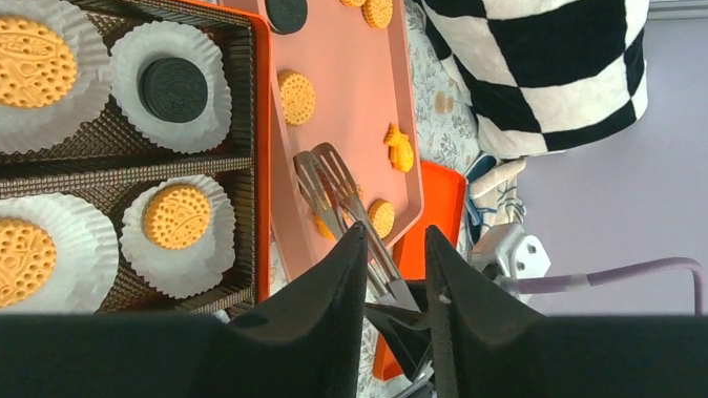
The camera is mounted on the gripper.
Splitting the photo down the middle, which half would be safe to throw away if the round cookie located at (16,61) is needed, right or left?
right
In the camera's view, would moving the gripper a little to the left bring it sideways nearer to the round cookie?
yes
